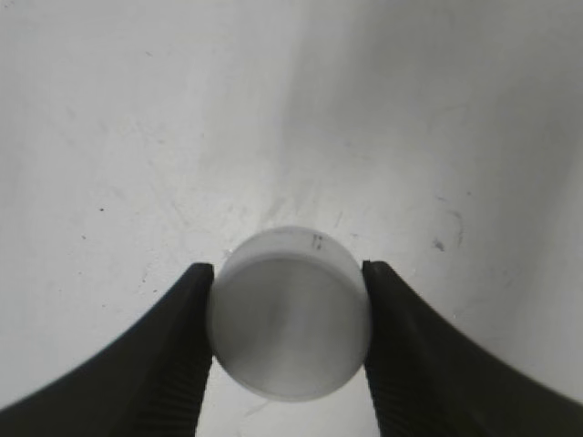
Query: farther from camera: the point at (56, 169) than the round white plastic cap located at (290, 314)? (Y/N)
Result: Y
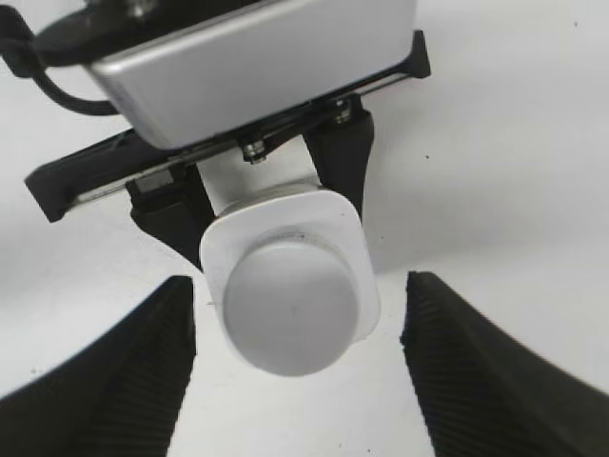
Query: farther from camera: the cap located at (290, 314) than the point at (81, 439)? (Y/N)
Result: Y
